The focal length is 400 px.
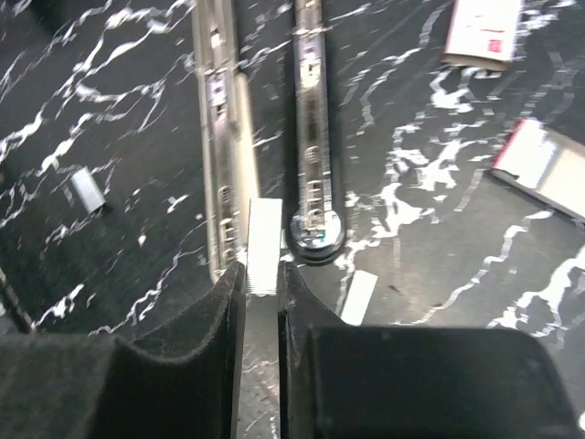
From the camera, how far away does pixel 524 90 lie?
0.27 metres

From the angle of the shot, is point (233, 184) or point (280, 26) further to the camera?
point (280, 26)

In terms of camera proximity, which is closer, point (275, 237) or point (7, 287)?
point (275, 237)

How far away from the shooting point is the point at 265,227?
156 mm

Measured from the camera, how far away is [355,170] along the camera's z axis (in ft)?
0.89

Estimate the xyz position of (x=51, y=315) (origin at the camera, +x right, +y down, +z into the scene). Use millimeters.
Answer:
(-170, 68, 273)

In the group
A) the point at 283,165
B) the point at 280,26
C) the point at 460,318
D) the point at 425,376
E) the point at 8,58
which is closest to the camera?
the point at 425,376

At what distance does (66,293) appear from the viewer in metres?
0.28

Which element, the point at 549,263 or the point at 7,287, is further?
the point at 7,287

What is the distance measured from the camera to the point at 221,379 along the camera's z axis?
7.6cm

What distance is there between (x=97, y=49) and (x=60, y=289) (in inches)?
7.52

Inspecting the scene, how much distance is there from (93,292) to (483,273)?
10.22 inches

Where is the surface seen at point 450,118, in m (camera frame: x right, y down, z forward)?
(0.107, -0.068, 0.271)

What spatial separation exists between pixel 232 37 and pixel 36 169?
18.2cm

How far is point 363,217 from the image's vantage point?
26.3 cm

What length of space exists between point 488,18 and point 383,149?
119mm

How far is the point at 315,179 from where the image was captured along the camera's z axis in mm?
269

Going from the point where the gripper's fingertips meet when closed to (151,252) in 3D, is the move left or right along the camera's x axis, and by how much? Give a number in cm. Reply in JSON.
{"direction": "left", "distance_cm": 8.8}

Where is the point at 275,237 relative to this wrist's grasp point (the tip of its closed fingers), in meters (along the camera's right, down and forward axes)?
(0.005, -0.012, 0.007)

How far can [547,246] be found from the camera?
0.25 m

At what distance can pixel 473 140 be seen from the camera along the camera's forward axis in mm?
266

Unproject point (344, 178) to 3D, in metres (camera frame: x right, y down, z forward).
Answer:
(0.035, -0.027, 0.270)

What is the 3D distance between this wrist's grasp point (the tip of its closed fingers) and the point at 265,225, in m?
0.02

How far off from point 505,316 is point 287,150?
174 mm

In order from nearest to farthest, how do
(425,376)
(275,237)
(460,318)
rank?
1. (425,376)
2. (275,237)
3. (460,318)

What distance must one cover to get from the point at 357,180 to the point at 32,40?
29.5cm

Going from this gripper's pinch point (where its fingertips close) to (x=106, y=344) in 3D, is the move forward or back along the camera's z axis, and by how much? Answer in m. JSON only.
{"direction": "back", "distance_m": 0.115}
